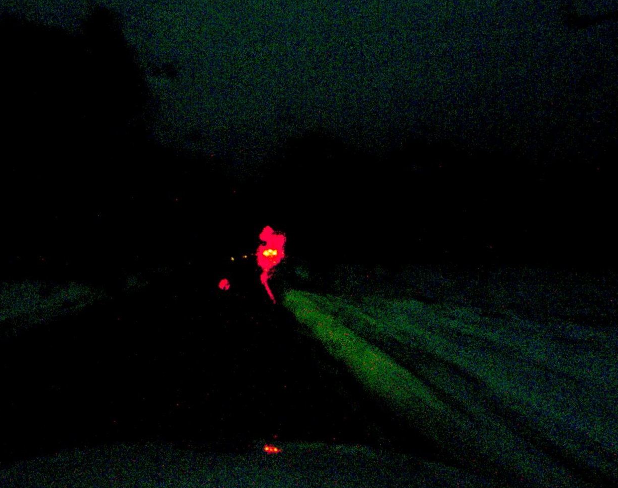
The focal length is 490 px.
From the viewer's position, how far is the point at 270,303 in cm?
1442

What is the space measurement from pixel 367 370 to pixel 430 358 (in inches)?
84.4

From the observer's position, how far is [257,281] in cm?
2561

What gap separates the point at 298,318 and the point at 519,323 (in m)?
6.06

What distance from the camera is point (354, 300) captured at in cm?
1867

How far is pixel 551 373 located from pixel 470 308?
760 centimetres

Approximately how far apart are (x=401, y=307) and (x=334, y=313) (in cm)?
524

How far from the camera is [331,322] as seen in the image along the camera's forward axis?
35.2 ft

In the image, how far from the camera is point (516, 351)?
1036 centimetres

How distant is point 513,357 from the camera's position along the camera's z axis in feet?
31.7

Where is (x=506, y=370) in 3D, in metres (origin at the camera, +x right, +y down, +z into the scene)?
(2.98, 1.97, 8.37)

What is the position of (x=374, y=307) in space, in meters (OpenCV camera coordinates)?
(1.88, 1.97, 15.71)

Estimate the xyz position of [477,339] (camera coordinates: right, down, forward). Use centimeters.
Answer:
(338, 201, 1112)

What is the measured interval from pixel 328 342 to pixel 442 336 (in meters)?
3.54

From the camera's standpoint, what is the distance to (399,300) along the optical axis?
18011 mm

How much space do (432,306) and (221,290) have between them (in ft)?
25.3

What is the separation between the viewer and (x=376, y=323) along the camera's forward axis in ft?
40.1

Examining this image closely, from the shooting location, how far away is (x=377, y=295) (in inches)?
810
